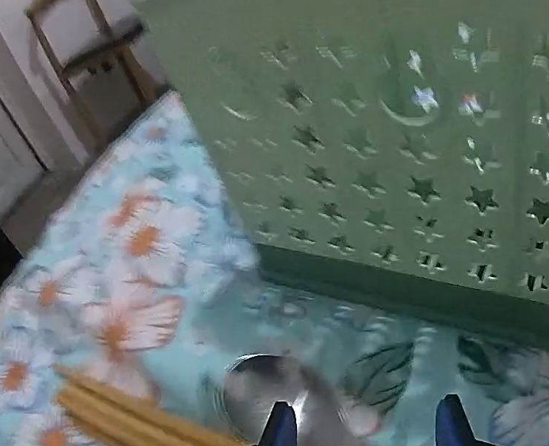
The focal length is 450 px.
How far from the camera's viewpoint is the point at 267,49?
12.7 centimetres

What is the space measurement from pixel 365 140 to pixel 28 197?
2025 millimetres

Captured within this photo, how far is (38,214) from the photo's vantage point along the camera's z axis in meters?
1.627

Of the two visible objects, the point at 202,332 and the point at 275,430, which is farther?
the point at 202,332

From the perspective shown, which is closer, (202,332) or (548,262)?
(548,262)

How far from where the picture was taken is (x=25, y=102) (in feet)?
5.368

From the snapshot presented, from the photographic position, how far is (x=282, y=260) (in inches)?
8.17

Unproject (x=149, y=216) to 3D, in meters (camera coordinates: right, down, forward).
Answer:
(-0.077, -0.006, 0.274)

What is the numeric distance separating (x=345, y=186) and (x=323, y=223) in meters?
0.024

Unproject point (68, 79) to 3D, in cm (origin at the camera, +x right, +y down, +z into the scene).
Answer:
(-79.7, -56.5, 154.8)

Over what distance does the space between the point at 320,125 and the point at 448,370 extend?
0.327 feet

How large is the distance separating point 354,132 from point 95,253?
0.196 m

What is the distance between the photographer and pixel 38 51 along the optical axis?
5.019 ft

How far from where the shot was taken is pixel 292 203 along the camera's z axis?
0.178 metres

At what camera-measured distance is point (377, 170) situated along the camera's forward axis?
14.0cm

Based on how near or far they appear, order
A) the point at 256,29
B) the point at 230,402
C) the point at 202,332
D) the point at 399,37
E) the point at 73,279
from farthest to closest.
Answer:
the point at 73,279
the point at 202,332
the point at 230,402
the point at 256,29
the point at 399,37

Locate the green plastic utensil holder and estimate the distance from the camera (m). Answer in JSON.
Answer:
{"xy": [463, 147], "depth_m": 0.115}

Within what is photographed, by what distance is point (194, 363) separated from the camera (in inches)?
7.31
